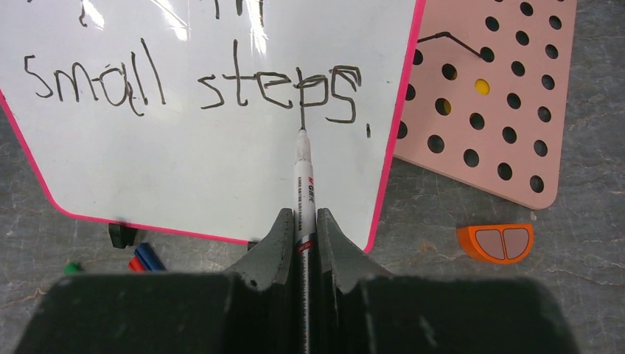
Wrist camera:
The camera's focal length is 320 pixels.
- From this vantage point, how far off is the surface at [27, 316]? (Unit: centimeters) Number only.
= 34.7
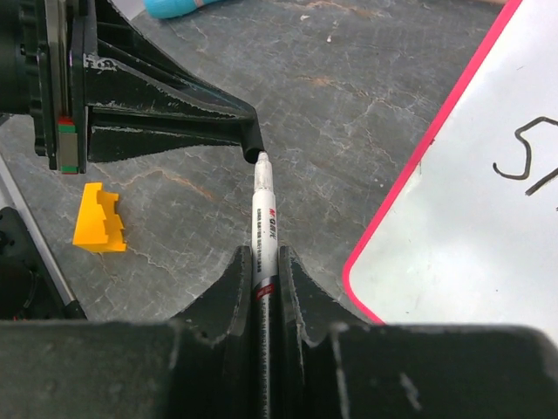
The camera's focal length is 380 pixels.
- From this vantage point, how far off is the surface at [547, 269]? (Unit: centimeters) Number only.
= 20.2
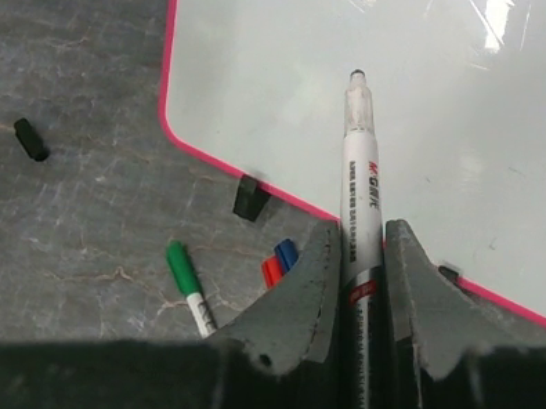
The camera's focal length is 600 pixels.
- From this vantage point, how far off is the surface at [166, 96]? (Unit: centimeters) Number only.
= 45.8
